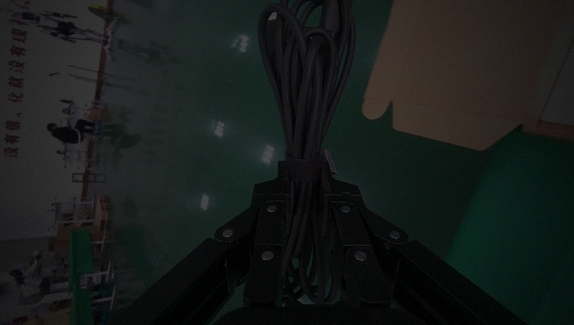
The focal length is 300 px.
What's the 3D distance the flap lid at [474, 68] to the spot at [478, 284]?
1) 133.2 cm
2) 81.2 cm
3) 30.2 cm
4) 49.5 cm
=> 3)
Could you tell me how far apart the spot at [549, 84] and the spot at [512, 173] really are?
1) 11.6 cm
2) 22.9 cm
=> 1)
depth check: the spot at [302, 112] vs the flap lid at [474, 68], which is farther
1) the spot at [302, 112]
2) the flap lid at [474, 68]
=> 2)
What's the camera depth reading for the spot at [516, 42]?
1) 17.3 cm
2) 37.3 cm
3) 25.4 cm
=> 2)
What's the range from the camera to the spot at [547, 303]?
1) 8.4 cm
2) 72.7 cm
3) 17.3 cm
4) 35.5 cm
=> 4)
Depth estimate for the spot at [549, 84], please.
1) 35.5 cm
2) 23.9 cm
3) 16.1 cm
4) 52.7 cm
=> 1)
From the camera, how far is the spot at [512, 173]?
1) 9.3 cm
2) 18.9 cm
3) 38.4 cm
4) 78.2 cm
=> 3)
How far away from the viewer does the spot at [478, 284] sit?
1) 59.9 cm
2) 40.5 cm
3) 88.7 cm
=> 2)
